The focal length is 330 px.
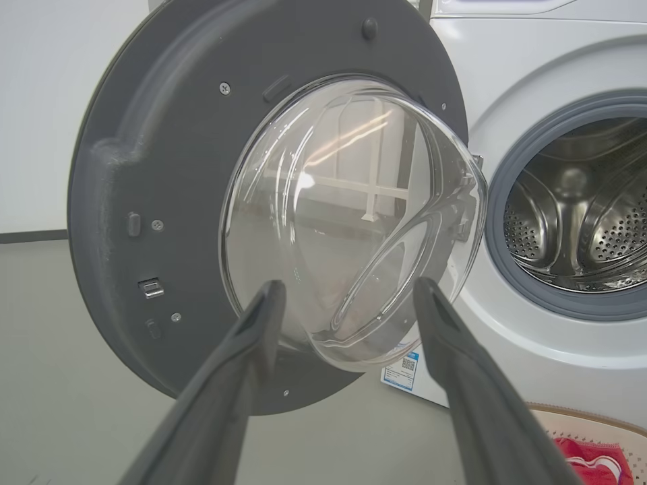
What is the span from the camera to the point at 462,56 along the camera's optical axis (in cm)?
42.5

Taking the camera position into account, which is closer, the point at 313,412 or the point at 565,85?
the point at 565,85

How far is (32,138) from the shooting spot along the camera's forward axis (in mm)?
920

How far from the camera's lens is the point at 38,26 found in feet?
2.74

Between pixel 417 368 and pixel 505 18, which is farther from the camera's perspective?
pixel 417 368

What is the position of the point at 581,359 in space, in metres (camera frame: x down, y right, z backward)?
(0.196, 0.431, -0.500)

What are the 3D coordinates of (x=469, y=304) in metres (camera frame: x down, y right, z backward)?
(0.115, 0.273, -0.589)

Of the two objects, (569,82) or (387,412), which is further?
(387,412)

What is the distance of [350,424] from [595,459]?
402mm

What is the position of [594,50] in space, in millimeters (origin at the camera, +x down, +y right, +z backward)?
(-247, 346, -389)

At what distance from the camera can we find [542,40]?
0.40m

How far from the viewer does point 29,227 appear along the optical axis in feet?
3.28

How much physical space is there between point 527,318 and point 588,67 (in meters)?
0.39

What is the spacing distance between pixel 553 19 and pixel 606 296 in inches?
16.08

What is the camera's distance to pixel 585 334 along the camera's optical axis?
19.54 inches

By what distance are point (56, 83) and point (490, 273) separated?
1149 millimetres

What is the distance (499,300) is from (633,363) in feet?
0.72

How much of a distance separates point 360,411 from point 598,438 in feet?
1.35

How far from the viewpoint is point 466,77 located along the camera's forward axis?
1.408 ft

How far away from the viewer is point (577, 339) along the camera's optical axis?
1.652 ft

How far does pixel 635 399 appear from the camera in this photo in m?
0.46
